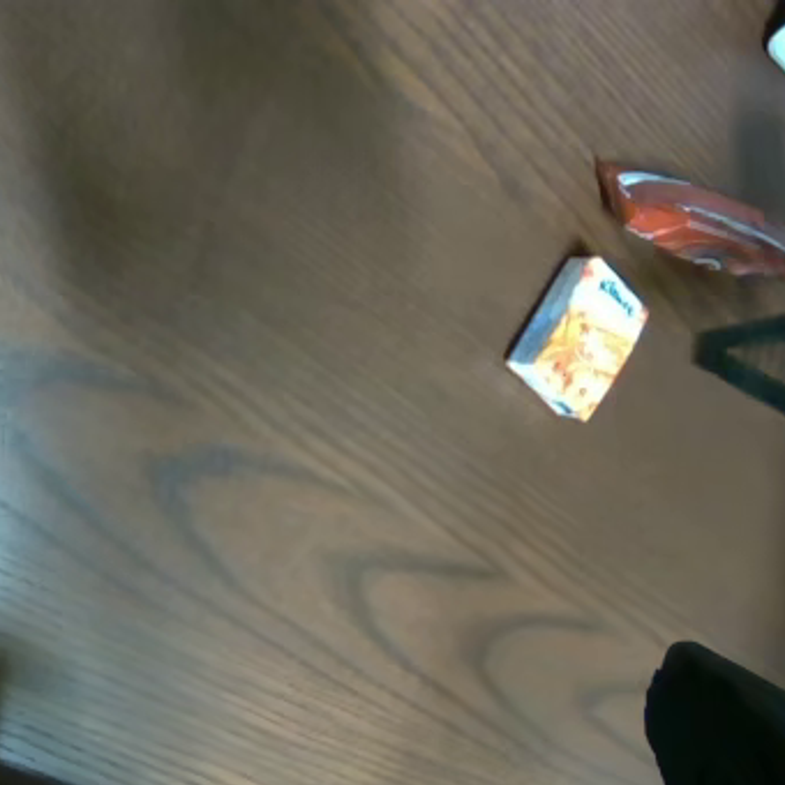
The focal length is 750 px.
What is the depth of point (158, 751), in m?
0.37
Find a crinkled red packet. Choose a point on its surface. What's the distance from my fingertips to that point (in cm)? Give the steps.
Where the fingertips would meet: at (280, 682), depth ≈ 9.5 cm
Crinkled red packet: at (691, 220), depth ≈ 42.8 cm
Ahead = object depth − fingertip depth = 42.8 − 9.5 = 33.3 cm
Right of the fingertips ≈ 23.2 cm
Down from the fingertips ≈ -14.7 cm
Total distance = √(ahead² + right² + down²) = √(33.3² + 23.2² + (-14.7)²) = 43.2 cm
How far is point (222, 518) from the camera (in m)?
0.37
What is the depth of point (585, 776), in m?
0.48
